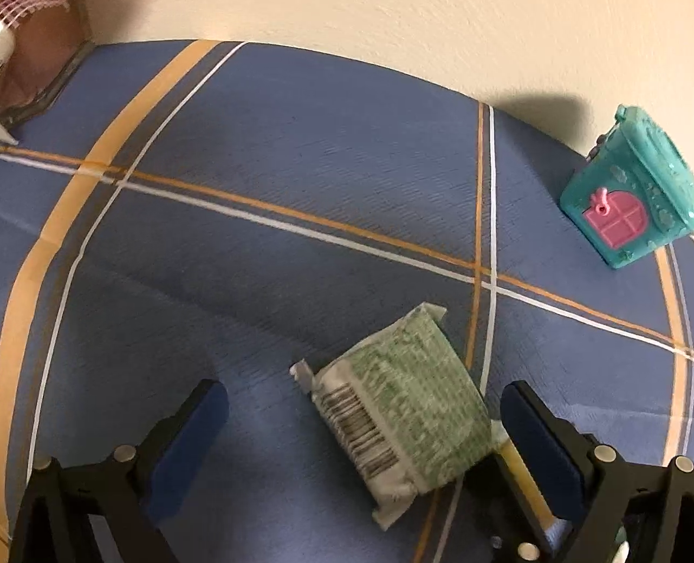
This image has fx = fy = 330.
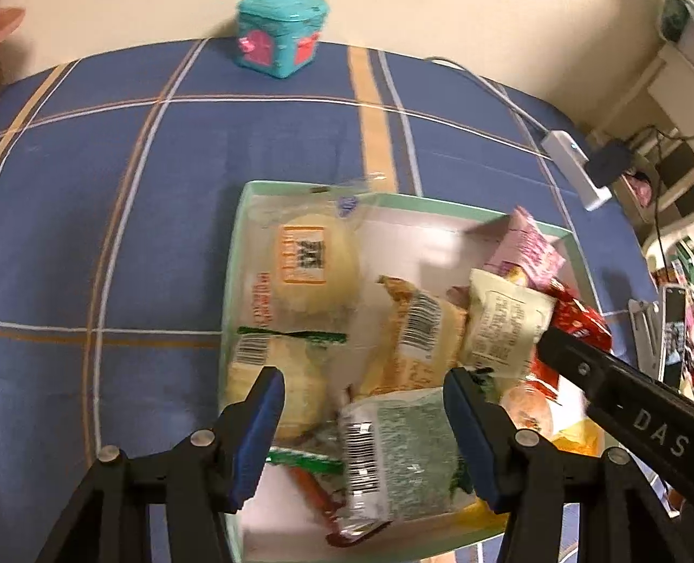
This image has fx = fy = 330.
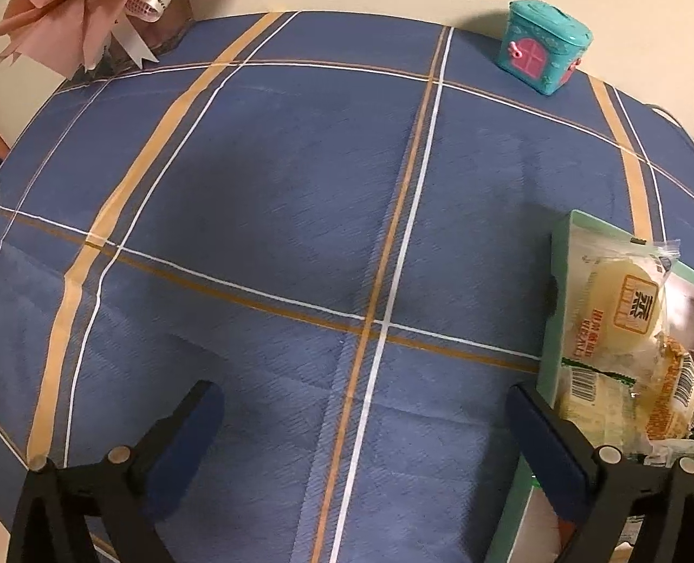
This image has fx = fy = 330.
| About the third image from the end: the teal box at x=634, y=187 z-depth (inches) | 5.2 |
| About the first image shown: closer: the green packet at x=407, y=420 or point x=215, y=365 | green packet at x=407, y=420 |
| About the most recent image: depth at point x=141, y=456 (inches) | 2.5 |
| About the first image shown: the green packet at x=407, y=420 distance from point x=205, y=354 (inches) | 3.2 |
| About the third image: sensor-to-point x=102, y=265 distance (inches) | 8.0 |
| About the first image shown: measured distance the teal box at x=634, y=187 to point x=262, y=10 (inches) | 10.9 |
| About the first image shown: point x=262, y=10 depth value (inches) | 7.1 |
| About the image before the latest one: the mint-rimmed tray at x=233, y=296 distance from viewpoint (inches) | 6.8 |
